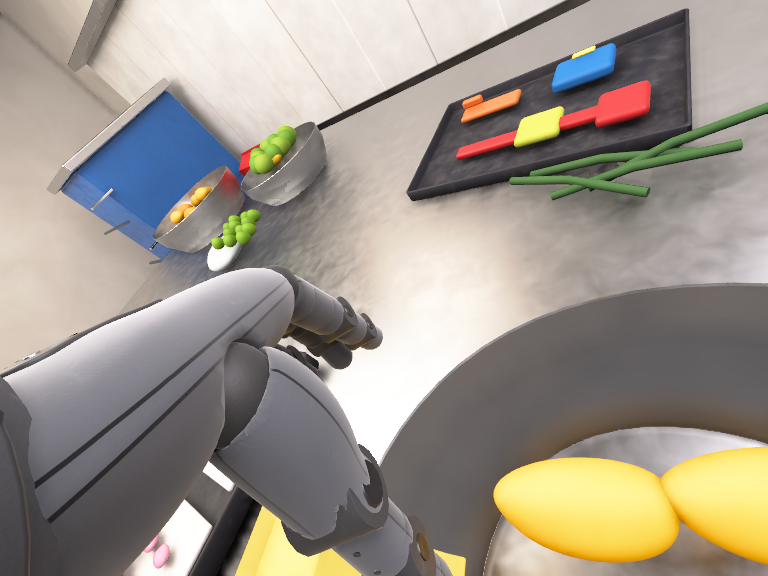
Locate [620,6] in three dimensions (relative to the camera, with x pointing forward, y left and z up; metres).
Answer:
(0.998, -0.664, 0.790)

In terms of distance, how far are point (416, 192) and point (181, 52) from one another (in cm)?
194.2

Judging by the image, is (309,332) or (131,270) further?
(131,270)

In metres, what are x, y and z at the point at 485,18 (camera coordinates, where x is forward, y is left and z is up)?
(1.335, -0.381, 1.012)

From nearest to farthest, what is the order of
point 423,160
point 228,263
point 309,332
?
point 309,332 < point 423,160 < point 228,263

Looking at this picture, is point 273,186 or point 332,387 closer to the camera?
point 332,387

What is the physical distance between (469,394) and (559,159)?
0.57 metres

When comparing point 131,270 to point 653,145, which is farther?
point 131,270

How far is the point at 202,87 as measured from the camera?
217.5 centimetres

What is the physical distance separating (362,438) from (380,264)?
1.415 ft

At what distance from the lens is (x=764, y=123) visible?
1.827 ft

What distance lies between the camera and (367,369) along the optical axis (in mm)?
719

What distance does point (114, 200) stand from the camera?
1992mm

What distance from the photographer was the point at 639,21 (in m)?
0.91

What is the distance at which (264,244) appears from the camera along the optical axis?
4.731ft

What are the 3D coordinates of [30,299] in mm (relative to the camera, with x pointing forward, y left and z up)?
(2585, 2570, -84)

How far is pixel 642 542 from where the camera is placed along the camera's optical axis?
0.789 feet

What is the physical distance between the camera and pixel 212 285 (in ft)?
0.32

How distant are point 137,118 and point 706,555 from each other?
9.003 ft

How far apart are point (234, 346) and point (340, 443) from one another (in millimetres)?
36

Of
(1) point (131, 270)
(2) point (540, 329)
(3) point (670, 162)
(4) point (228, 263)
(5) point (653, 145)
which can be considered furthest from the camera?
(1) point (131, 270)

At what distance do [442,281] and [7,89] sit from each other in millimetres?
3581

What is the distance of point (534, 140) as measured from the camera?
810 millimetres
